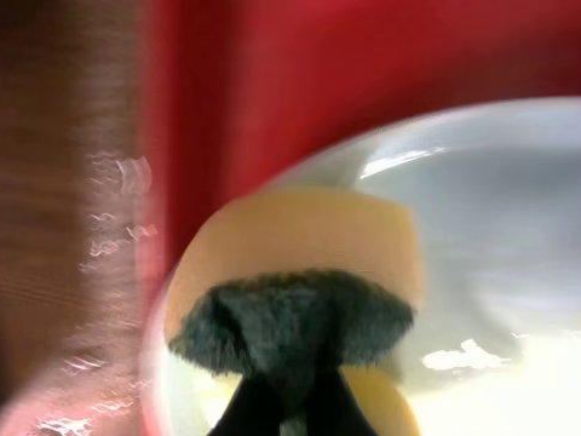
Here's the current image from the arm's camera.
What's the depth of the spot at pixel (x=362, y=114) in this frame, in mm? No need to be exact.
95 mm.
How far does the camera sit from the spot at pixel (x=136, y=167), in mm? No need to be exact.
112 mm.
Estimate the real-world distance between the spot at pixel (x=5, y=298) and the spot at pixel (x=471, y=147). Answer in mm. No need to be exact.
157 mm.
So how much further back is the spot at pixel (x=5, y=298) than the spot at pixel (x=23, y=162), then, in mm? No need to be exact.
24 mm.
